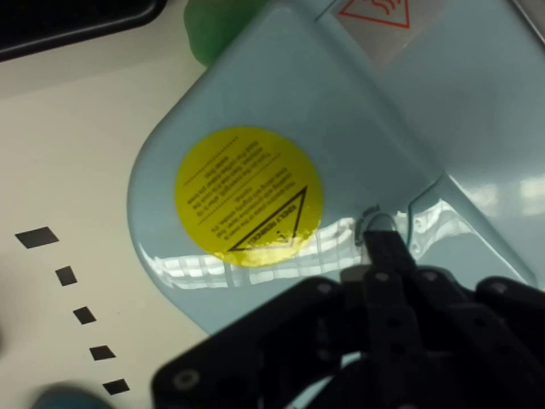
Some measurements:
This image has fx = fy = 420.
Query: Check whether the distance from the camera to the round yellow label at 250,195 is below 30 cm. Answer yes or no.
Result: yes
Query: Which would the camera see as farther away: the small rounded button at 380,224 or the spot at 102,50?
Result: The more distant is the spot at 102,50.
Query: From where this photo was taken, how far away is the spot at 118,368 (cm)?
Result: 50.7 cm, roughly.
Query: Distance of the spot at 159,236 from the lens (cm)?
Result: Depth: 19.2 cm.
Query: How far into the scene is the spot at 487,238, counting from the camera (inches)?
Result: Roughly 7.0 in.
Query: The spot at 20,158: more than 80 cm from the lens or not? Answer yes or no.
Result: no
